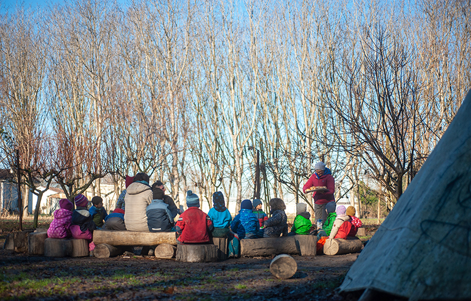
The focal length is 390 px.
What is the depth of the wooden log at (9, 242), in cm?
866.4
